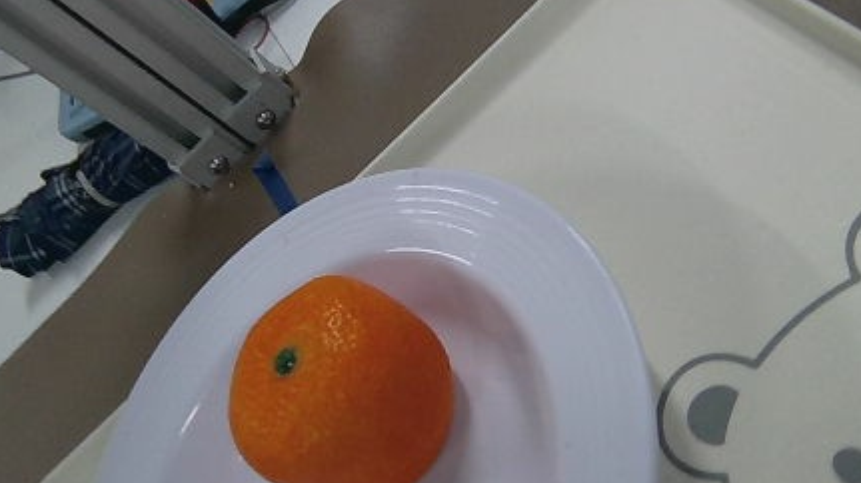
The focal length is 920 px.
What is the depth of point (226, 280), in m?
0.36
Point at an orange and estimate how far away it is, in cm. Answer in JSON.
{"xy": [340, 402], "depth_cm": 26.8}
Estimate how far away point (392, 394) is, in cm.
27.1
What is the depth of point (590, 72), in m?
0.34
